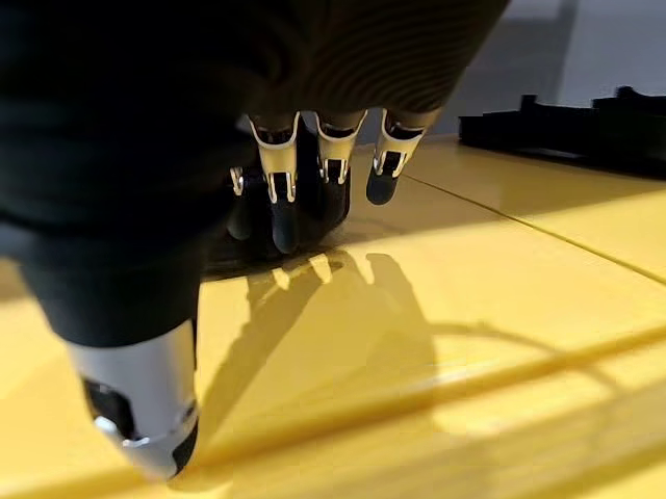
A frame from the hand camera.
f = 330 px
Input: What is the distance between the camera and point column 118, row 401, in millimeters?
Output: Maybe 65 millimeters.
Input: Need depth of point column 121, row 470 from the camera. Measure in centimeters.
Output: Point column 121, row 470 sits about 10.0 centimeters away.
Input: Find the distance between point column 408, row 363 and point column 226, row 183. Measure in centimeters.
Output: Around 9.9 centimeters.
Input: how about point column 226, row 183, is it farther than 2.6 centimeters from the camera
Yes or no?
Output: Yes
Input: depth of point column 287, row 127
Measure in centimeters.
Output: I'd say 13.3 centimeters.
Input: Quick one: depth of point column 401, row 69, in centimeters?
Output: Point column 401, row 69 sits about 7.2 centimeters away.
